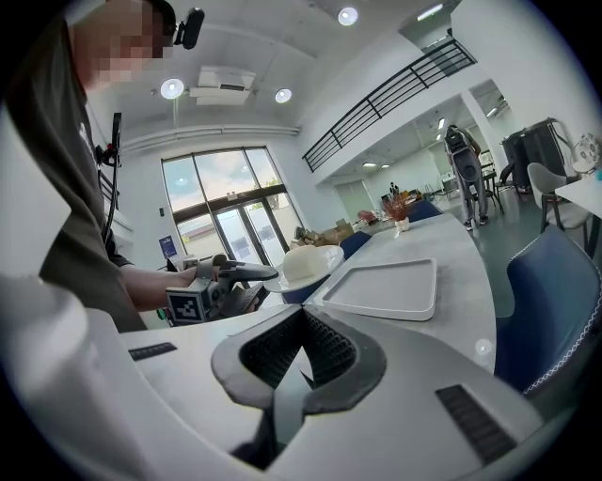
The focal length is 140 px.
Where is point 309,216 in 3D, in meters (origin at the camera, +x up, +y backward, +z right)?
(0.680, -4.819, 0.230)

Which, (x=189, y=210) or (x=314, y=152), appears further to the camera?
(x=314, y=152)

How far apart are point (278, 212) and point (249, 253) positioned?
1.58m

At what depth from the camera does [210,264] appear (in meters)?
0.21

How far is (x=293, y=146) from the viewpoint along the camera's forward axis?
500.2cm

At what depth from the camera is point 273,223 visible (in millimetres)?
4270

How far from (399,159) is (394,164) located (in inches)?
12.75

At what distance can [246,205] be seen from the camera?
393.2 centimetres

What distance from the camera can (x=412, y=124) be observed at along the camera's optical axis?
8.297 ft

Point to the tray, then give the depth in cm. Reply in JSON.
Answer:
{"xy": [381, 287], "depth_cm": 43.9}

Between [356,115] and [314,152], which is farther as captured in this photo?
[314,152]

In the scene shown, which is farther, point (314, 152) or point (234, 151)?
point (314, 152)

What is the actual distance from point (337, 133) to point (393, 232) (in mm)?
4410

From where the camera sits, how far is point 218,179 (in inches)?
140.18

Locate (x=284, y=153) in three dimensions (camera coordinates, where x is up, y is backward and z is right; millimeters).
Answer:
(2991, -4692, -673)

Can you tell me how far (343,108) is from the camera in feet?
10.93

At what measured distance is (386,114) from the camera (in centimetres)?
264.8

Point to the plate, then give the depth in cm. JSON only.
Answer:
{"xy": [329, 259], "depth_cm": 23.2}

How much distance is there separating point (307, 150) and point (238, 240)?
409.4 centimetres
